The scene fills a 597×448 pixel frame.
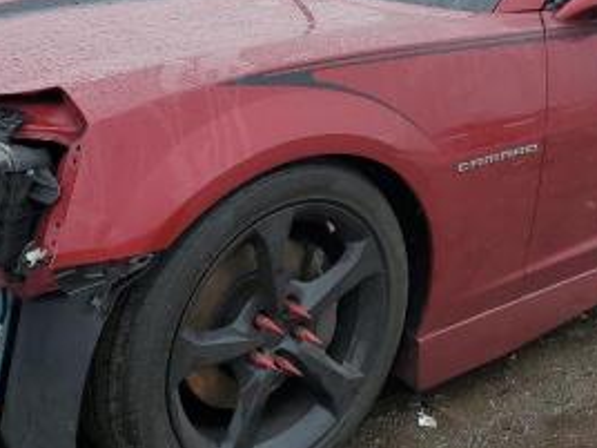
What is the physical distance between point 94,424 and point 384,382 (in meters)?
0.82

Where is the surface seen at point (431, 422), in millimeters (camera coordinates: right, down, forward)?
(349, 518, 2968)

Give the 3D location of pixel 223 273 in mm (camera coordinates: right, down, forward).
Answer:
(-159, 103, 2387)

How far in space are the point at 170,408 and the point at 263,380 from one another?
25 centimetres

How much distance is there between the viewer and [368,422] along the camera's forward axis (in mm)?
2942

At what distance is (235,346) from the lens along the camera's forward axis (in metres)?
2.38

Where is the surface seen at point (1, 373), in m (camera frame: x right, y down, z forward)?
(-0.60, 0.30, 2.26)

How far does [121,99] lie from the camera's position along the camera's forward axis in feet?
6.70

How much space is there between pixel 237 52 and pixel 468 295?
0.94 m

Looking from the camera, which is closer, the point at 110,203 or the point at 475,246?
the point at 110,203

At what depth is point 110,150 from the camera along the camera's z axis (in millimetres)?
2007

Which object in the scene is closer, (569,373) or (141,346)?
(141,346)

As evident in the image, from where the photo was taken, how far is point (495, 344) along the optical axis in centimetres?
298

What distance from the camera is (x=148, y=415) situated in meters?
2.26

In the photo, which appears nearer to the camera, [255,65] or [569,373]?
[255,65]

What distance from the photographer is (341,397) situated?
2.63 metres

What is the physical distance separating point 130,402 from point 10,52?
734 mm

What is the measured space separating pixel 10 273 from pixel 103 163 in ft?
0.88

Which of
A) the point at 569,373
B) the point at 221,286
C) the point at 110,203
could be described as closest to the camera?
the point at 110,203

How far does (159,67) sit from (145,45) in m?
0.14

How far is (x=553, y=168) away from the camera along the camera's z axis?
282cm

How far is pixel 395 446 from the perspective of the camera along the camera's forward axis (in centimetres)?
285

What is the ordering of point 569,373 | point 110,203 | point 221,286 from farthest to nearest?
point 569,373, point 221,286, point 110,203
